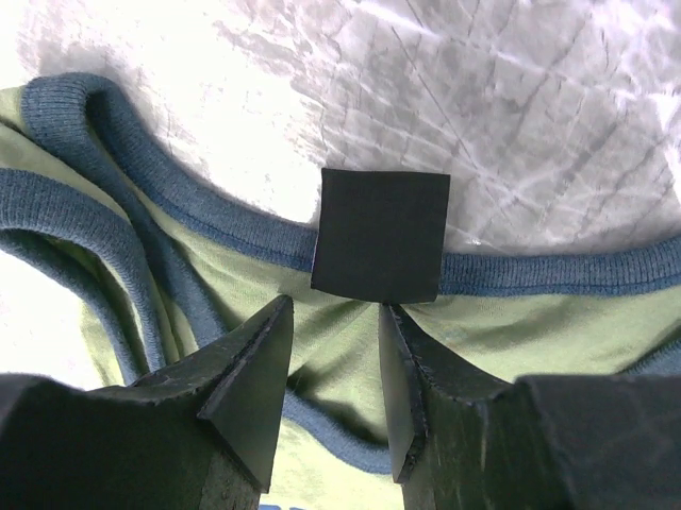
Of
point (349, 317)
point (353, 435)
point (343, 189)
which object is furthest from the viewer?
point (353, 435)

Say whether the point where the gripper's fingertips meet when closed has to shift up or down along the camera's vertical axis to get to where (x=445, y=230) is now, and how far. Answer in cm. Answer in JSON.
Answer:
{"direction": "up", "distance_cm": 2.6}

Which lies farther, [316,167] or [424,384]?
[316,167]

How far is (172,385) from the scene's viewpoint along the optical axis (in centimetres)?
7.2

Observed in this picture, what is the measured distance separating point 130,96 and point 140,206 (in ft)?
0.120

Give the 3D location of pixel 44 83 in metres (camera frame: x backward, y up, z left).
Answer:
(-0.126, 0.052, 0.093)

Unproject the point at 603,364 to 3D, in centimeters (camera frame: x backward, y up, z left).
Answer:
(-14.5, -3.9, -8.9)

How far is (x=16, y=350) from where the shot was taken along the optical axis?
0.197 meters

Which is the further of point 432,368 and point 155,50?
point 155,50

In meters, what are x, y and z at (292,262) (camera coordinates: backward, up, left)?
(-0.146, -0.004, 0.020)

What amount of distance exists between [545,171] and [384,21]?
0.200ft

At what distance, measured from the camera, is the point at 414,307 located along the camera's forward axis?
5.72 inches

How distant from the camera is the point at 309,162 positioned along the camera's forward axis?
12.9cm

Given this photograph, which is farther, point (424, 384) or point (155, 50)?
point (155, 50)

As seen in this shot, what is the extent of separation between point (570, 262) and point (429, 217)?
0.153ft

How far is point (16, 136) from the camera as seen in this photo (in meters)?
0.132

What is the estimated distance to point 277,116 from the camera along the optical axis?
12.4cm

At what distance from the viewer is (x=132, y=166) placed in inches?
5.44

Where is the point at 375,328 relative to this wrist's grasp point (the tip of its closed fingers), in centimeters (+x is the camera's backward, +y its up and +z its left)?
(-0.5, -1.0, -1.5)

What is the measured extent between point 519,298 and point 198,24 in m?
0.128

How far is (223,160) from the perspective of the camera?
0.437ft

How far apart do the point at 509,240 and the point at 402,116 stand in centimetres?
5.1

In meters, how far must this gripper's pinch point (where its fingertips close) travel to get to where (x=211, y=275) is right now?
0.048

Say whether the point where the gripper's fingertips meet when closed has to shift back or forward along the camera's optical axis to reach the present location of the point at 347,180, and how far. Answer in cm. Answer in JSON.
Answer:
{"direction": "back", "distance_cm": 2.2}

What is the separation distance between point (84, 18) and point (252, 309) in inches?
4.20

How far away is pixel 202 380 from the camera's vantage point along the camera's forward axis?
74 mm

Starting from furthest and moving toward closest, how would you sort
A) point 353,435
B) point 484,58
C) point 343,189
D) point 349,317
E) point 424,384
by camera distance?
point 353,435 > point 349,317 > point 343,189 > point 484,58 > point 424,384
